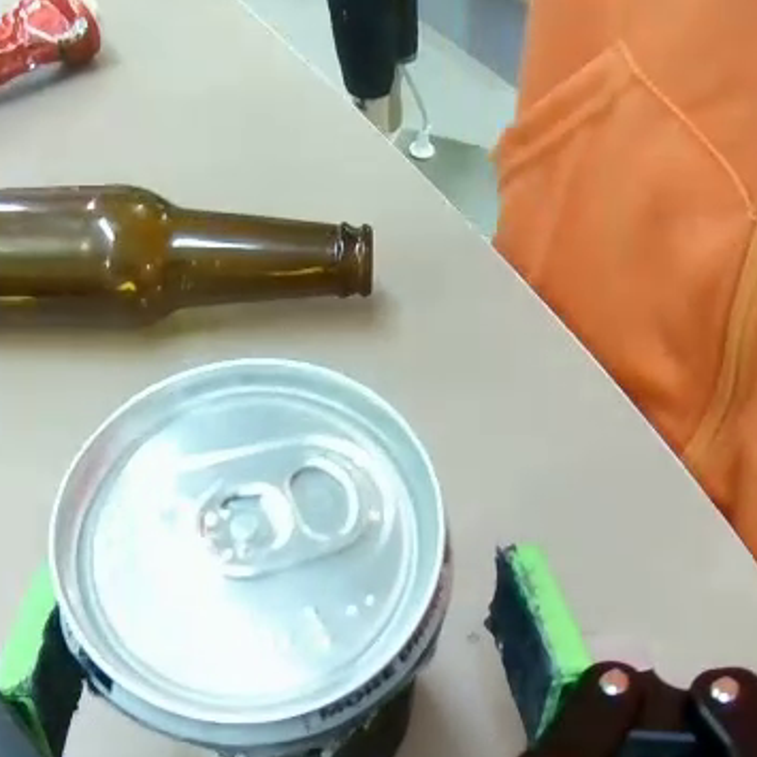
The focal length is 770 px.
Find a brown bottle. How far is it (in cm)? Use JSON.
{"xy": [107, 259], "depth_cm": 26.4}
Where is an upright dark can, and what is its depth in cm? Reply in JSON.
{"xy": [250, 536], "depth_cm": 10.3}
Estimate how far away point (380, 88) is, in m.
1.453
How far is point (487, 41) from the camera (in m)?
1.998
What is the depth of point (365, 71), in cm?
142.7
